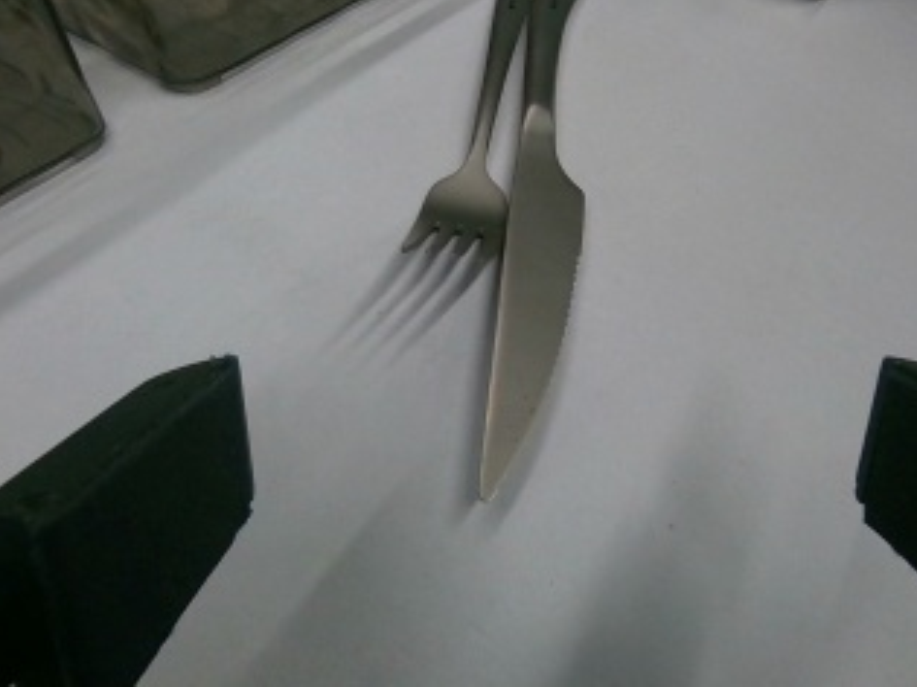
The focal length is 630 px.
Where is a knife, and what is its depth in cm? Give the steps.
Pixel: (545, 196)
Edges: (507, 241), (579, 250)
Span in the image = √((579 - 507)² + (250 - 241)²) = 73 px
Physical span ≈ 1.9 cm
Depth = focal length × physical span / span in the image = 630 × 1.9 / 73 = 16.4 cm
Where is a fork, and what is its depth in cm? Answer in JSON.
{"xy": [461, 213], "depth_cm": 17.3}
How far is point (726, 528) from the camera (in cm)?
13.0
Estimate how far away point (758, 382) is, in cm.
15.3
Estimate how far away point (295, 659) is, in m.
0.108
